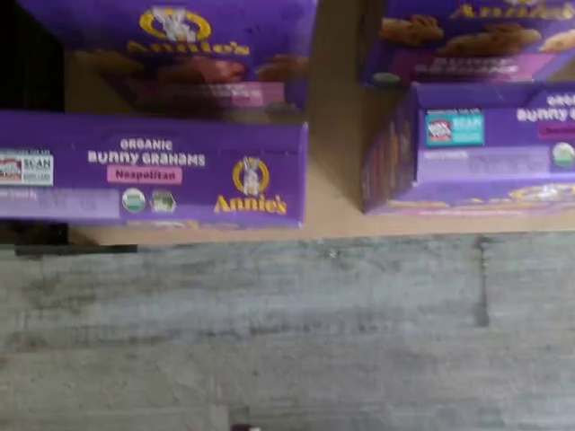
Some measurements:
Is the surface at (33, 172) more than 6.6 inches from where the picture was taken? Yes
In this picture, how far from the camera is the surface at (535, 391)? Approximately 49.1 centimetres
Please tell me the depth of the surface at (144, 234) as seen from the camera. Approximately 43.3 centimetres
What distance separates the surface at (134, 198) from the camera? Approximately 23.3 centimetres
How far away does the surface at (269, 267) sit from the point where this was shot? Approximately 50.3 centimetres
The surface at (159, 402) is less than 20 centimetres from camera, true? No
